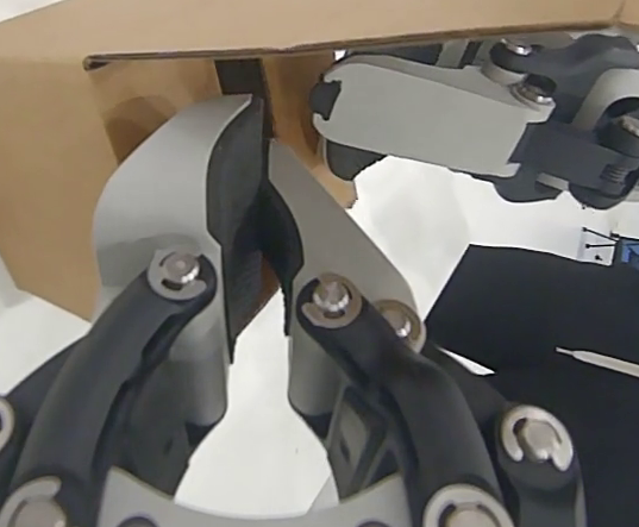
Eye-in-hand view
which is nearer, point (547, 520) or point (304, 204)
point (547, 520)
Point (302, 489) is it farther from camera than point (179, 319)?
yes
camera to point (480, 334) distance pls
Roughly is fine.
0.87 meters
